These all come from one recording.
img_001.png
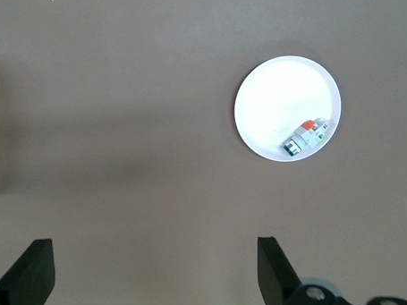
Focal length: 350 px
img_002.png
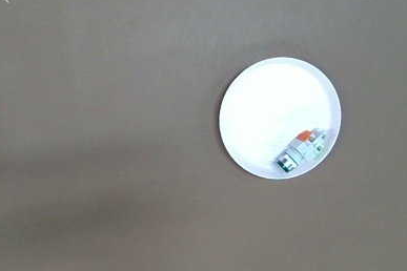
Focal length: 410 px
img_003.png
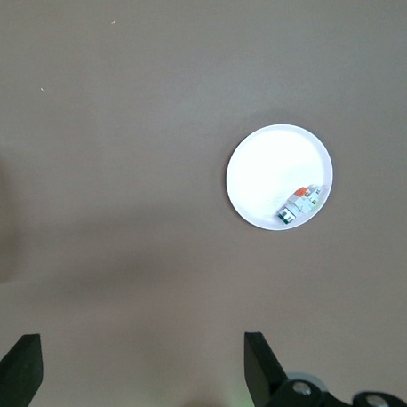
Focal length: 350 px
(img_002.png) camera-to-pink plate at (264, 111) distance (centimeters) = 62.5
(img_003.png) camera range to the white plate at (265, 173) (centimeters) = 61.2
